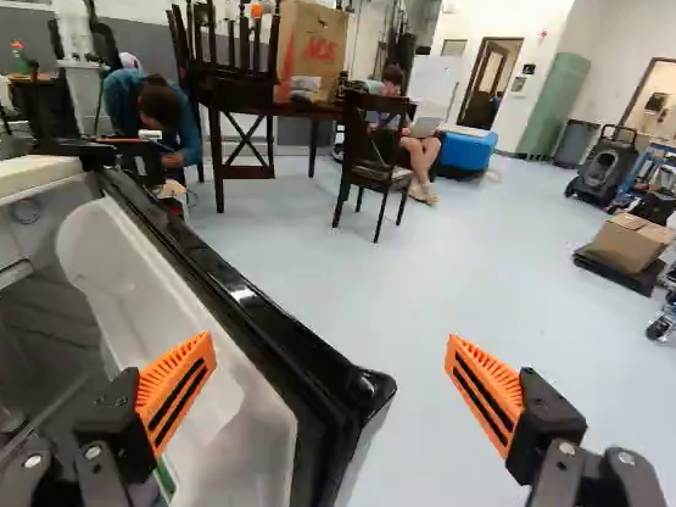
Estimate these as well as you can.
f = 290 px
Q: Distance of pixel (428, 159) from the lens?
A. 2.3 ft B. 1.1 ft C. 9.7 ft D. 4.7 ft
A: C
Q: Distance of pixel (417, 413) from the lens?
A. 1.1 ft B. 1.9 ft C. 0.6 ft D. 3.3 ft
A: D
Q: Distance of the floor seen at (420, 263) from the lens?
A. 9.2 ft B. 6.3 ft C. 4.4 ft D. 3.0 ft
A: B
